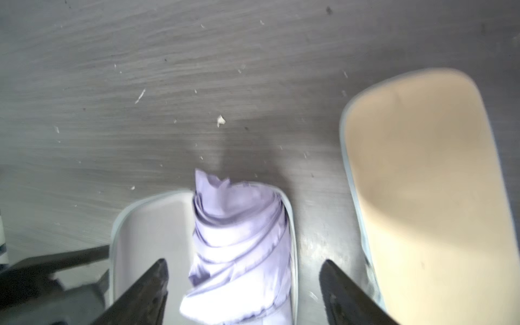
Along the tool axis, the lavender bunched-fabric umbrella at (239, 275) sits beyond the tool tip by 2 cm.
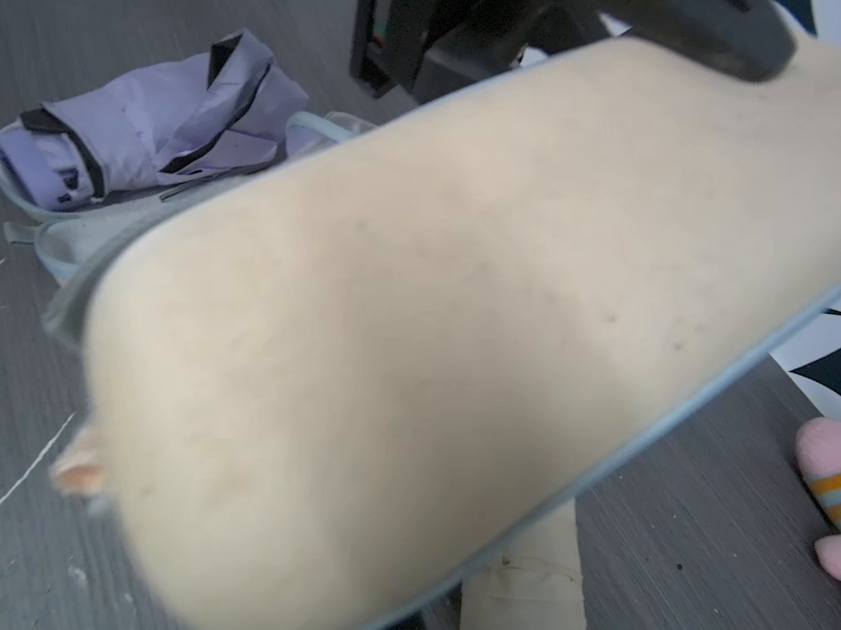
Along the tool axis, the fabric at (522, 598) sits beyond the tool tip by 6 cm.
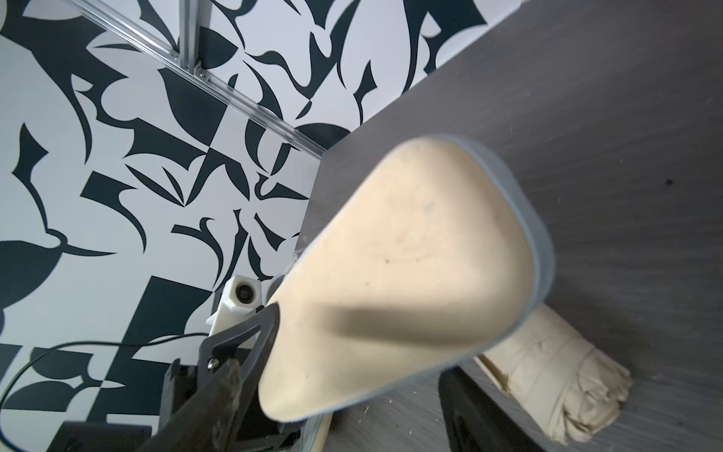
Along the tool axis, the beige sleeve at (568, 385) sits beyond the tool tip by 3 cm.
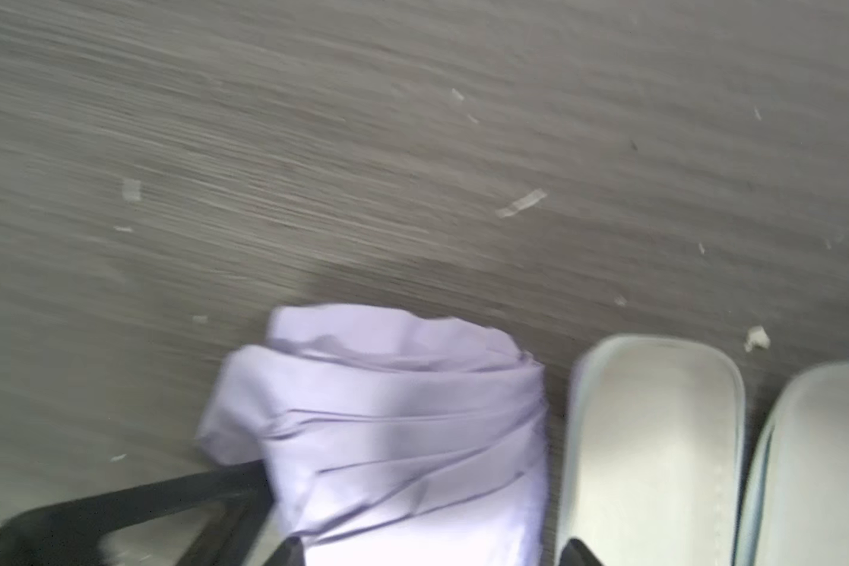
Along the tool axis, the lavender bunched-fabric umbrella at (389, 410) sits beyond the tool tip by 5 cm.
